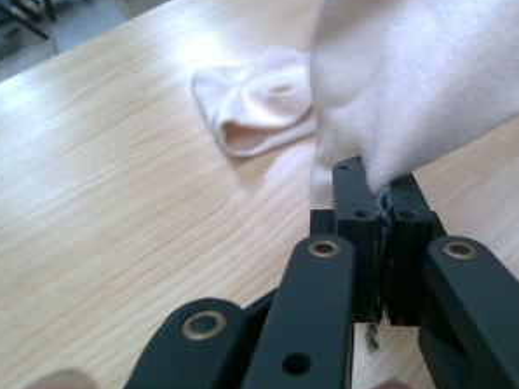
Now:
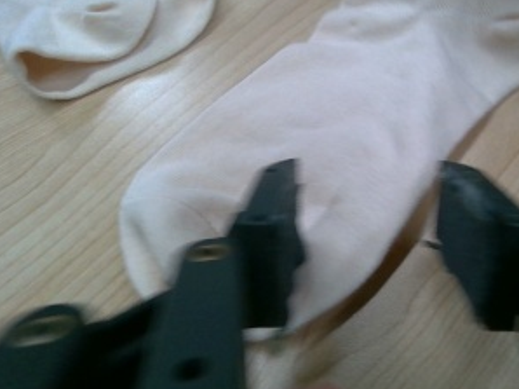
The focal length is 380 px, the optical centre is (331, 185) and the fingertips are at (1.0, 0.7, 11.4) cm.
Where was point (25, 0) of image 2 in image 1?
[226, 82]
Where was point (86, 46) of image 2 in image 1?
[265, 117]
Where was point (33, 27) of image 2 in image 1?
[232, 102]
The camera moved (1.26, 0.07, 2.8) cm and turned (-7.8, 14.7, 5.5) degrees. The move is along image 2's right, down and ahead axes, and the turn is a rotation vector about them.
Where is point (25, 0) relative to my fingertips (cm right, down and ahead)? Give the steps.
In image 1: (226, 82)
Lens distortion: small
Corrected for the turn = (226, 82) rotated by (7.8, -14.7, -5.5) degrees = (87, 25)
Parallax in x = 87 - 25 = 62 px
Pixels from centre = 87 - 331 = -244 px
Depth = (focal length * move right - pixels from centre * move ahead) / parallax = (380 * 1.26 - (-244) * 2.8) / 62 = (478.8 - (-683.2)) / 62 = 1162 / 62 = 18.7 cm
Right of the camera: about -15.2 cm
Down from the camera: about -9.2 cm
From the fingertips = (right, down, depth) - fingertips = (-15.2, -9.2, 18.7) - (1.0, 0.7, 11.4) = (-16.2, -9.9, 7.3) cm
Between the fingers? no
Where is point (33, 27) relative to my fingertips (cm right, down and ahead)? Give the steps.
In image 1: (232, 102)
Lens distortion: small
Corrected for the turn = (232, 102) rotated by (7.8, -14.7, -5.5) degrees = (99, 49)
Parallax in x = 99 - 33 = 66 px
Pixels from centre = 99 - 331 = -232 px
Depth = (focal length * move right - pixels from centre * move ahead) / parallax = (380 * 1.26 - (-232) * 2.8) / 66 = (478.8 - (-649.6)) / 66 = 1128.4 / 66 = 17.1 cm
Right of the camera: about -13.6 cm
Down from the camera: about -7.2 cm
From the fingertips = (right, down, depth) - fingertips = (-13.6, -7.2, 17.1) - (1.0, 0.7, 11.4) = (-14.6, -7.9, 5.7) cm
Between the fingers? no
